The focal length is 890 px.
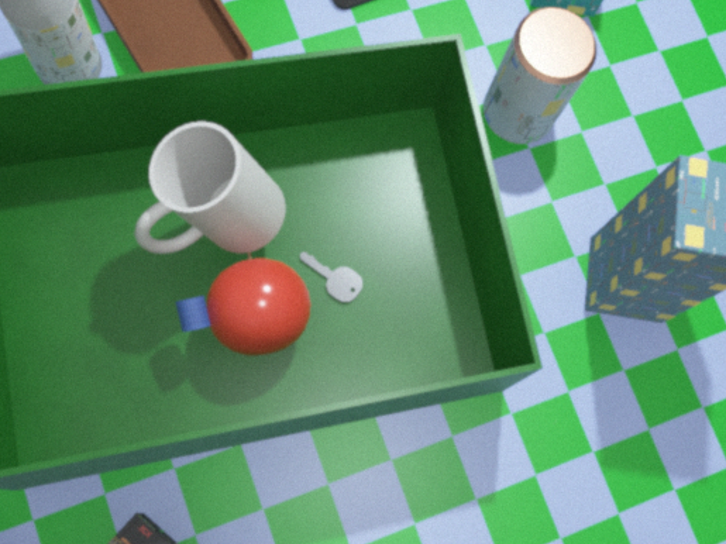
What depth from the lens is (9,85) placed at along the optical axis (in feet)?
2.502

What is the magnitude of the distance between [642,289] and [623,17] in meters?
0.302

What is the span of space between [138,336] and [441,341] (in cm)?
24.1

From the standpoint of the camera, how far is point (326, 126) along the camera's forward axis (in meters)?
0.773

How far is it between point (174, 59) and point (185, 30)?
0.030 meters

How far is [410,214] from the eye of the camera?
2.486 feet

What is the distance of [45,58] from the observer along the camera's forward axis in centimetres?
70.8

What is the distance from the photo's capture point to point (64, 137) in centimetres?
71.1

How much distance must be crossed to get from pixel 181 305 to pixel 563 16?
36.3 cm

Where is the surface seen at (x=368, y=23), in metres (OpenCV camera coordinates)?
(0.005, -0.223, 0.805)

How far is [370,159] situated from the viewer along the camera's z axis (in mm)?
768

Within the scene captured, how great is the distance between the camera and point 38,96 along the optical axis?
64.3 centimetres

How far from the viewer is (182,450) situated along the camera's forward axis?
0.643 meters

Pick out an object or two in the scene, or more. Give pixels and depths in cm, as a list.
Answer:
- bottle (41, 6): 64.7 cm
- box (683, 240): 57.2 cm

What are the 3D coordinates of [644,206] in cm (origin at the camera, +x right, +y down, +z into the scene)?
(20.6, -4.8, 64.0)
